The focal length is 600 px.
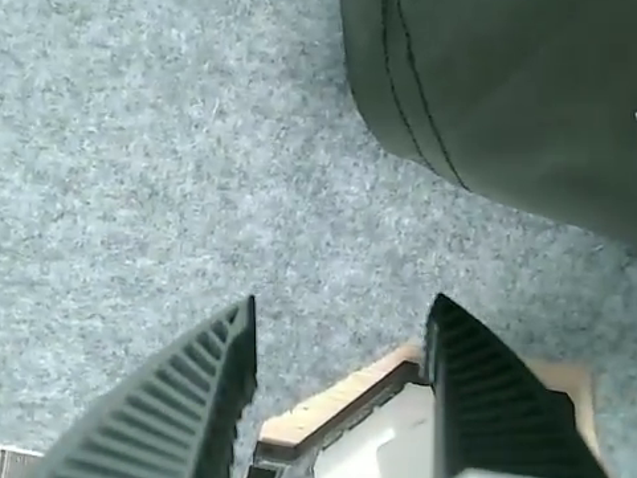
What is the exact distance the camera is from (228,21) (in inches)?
6.56

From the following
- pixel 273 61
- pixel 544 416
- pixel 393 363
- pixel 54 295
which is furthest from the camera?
pixel 393 363

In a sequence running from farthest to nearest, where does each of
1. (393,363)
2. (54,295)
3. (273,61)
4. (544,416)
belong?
(393,363) → (54,295) → (273,61) → (544,416)

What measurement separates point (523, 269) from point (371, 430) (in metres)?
0.083

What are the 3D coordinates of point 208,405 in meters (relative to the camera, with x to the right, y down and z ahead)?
(-0.017, 0.026, 0.095)

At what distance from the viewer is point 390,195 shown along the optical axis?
19.3cm

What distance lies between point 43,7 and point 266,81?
6.4cm

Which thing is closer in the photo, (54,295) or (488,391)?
(488,391)

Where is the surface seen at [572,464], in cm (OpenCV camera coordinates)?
(3.4, 3.0, 8.3)

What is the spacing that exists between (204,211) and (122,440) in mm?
112

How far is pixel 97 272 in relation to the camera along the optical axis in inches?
7.86

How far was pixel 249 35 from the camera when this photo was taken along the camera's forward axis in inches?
6.64

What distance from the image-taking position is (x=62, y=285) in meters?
0.201

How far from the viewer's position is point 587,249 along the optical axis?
207 mm

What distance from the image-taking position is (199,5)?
164 millimetres

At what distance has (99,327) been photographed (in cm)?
21.0

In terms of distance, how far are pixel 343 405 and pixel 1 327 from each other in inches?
5.04

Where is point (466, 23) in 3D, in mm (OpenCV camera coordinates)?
(41, -60, 165)

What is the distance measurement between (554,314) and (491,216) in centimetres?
4.8

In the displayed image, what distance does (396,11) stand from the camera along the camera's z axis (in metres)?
0.164

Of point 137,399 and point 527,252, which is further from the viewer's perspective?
point 527,252

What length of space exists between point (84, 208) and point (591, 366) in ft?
0.626

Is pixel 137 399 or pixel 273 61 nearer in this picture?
pixel 137 399
